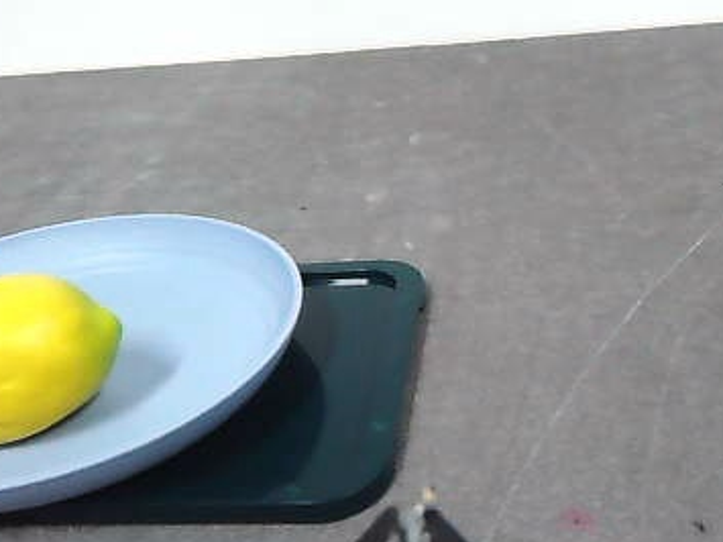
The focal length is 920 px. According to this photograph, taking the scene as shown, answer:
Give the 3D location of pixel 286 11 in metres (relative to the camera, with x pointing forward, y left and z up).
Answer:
(0.744, 0.058, 0.202)

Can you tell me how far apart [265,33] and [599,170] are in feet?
1.15

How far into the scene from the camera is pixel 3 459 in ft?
1.09

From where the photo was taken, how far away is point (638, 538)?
273 millimetres

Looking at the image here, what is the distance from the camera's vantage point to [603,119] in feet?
1.86

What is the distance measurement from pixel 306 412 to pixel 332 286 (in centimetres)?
9.3

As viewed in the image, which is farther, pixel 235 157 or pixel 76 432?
pixel 235 157

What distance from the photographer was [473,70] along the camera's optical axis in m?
0.68

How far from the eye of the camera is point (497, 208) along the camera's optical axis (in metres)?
0.48

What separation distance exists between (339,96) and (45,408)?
1.273 feet

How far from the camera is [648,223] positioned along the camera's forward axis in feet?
1.46

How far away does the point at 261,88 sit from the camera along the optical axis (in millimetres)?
697

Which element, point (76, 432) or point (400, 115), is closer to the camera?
point (76, 432)

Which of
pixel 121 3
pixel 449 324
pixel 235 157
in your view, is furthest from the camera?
pixel 121 3

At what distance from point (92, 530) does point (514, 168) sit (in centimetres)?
31.3

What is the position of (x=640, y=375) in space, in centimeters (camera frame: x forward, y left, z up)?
(34.2, -10.6, -4.0)

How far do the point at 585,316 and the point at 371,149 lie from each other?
0.23 m

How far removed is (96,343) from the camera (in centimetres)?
33.3

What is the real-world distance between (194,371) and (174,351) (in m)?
0.02

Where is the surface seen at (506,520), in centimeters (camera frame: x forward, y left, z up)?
(28.6, -4.6, -8.0)

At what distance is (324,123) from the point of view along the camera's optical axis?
2.035ft

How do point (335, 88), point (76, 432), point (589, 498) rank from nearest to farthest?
point (589, 498) < point (76, 432) < point (335, 88)

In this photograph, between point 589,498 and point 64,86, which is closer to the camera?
point 589,498
